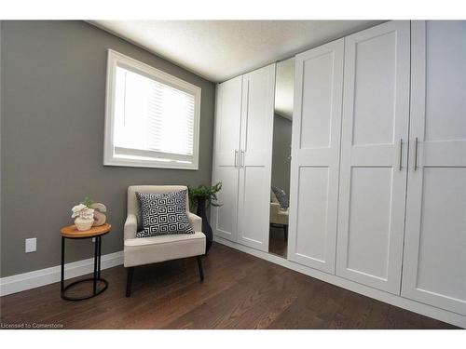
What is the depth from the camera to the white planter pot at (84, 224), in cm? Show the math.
Edges: (73, 222), (93, 222)
True size parallel to the image plane ≈ 15.7 cm
Size in pixels = 93 - 73 = 20 px
Focal length ≈ 200 px
Distance = focal length * true size / size in pixels = 200 * 15.7 / 20 = 157.0 cm
